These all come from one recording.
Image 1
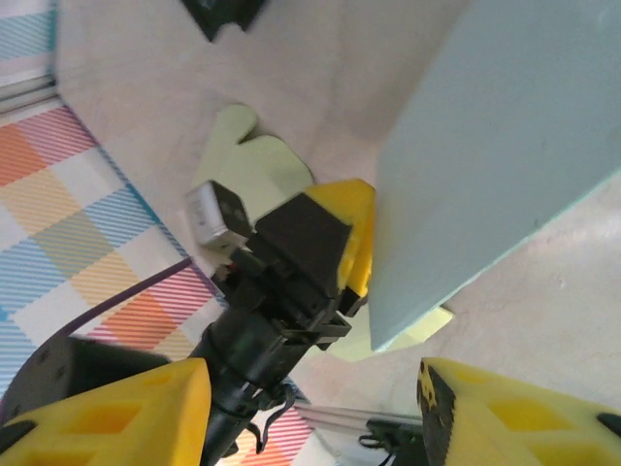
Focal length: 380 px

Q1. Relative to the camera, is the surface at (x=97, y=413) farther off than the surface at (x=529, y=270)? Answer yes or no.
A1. No

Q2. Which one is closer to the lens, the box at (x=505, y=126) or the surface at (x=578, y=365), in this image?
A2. The box at (x=505, y=126)

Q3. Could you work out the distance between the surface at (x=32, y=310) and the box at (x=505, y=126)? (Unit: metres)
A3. 0.671 m

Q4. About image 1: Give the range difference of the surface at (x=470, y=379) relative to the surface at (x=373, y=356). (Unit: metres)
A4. -0.412 m

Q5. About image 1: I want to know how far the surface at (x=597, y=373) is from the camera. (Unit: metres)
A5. 0.304 m

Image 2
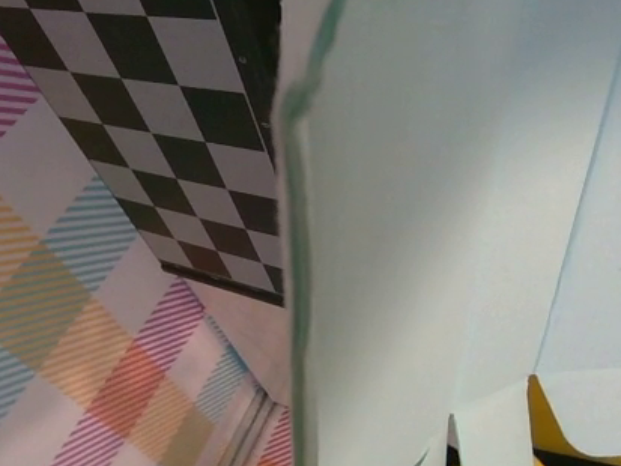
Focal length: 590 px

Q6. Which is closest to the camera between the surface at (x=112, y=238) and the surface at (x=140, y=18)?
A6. The surface at (x=140, y=18)

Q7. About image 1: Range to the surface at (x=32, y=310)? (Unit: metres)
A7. 0.570 m

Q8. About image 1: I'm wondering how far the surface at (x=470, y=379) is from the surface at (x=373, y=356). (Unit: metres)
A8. 0.435 m

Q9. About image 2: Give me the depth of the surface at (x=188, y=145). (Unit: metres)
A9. 0.348 m

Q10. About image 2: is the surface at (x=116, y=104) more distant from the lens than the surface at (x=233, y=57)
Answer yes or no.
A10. Yes

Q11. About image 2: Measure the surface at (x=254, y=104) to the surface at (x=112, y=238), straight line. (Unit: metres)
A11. 0.321 m

